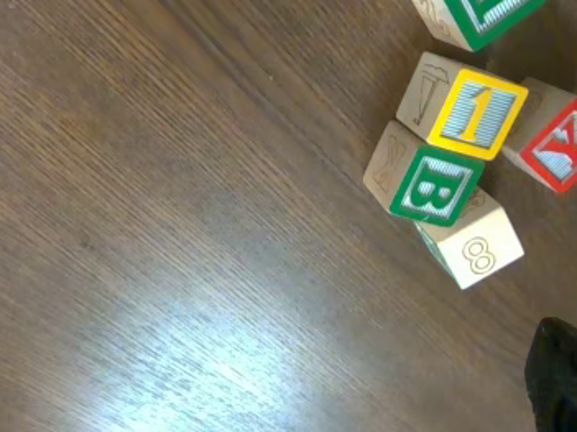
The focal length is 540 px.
How far is the yellow cube seen at 475,112 from me, looking through this camera, in meters? Return JSON.

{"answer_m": 0.194}

left shift needed to align gripper with the yellow cube seen at 475,112? Return JSON.

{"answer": false}

Using the camera on my hand, how far up or down is the yellow cube seen at 475,112 from where I point, in meters? Return JSON. Use signs: + is down.

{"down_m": -0.007}

